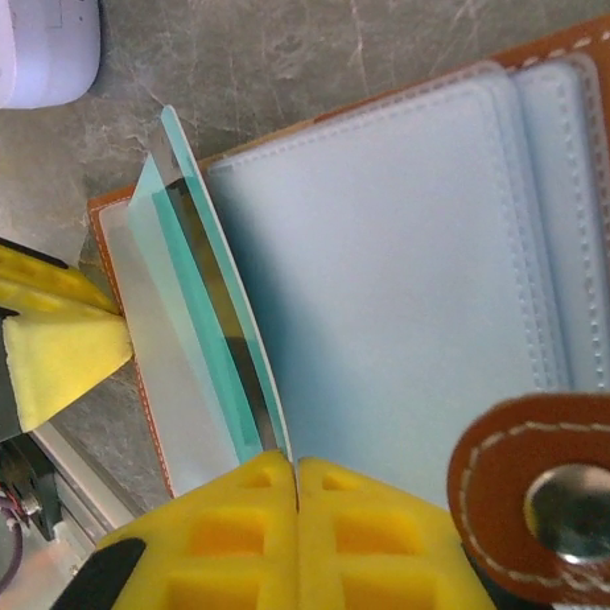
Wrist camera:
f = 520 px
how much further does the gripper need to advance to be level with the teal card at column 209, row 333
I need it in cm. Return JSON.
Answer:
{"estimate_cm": 2.0}
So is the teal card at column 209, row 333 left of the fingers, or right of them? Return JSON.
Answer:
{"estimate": "left"}
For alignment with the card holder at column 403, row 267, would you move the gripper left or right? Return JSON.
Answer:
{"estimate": "right"}
